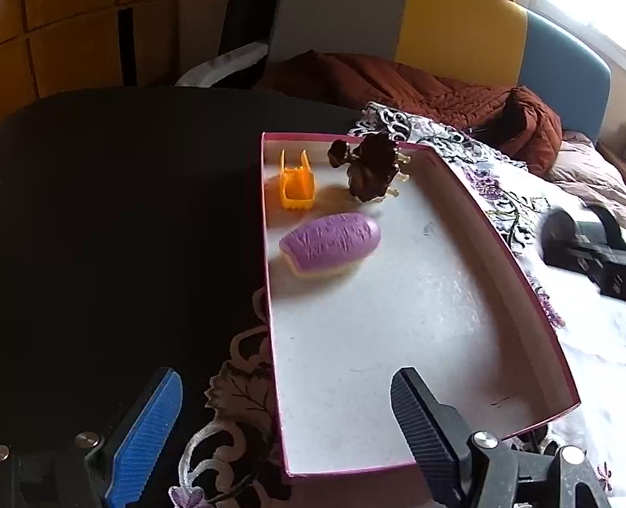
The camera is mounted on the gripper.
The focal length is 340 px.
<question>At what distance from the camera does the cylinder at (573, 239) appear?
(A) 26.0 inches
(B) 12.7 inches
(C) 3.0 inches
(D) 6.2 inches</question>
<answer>D</answer>
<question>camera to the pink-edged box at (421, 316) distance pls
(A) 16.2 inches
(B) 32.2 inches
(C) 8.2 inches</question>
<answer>C</answer>
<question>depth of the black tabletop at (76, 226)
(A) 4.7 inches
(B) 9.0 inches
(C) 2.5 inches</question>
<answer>B</answer>
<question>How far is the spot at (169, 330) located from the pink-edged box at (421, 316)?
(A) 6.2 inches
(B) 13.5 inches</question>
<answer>A</answer>
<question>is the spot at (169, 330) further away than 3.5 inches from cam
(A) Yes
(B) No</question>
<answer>A</answer>
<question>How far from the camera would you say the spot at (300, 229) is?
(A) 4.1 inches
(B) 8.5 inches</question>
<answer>B</answer>
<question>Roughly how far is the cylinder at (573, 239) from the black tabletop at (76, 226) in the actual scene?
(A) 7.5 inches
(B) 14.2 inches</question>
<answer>B</answer>
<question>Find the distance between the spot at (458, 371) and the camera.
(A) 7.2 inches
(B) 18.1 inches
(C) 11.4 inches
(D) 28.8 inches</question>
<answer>A</answer>
